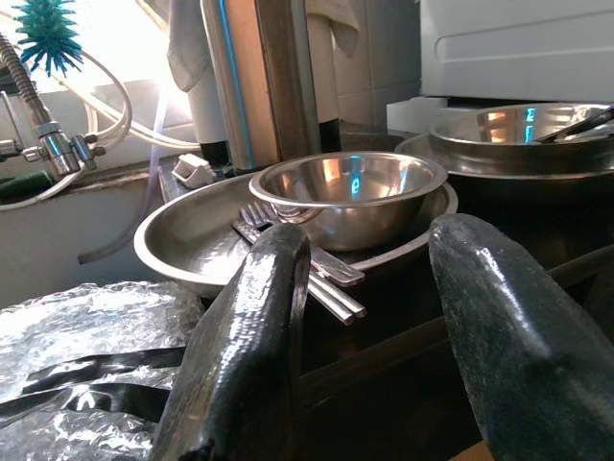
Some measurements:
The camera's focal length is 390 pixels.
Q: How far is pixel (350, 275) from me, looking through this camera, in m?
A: 0.158 m
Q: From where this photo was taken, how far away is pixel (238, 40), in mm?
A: 383 mm
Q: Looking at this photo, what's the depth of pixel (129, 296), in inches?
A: 7.3 in
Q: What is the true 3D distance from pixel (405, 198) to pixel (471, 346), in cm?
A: 13.2 cm
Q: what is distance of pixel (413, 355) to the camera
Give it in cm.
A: 17.2 cm
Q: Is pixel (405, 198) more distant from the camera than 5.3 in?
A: yep
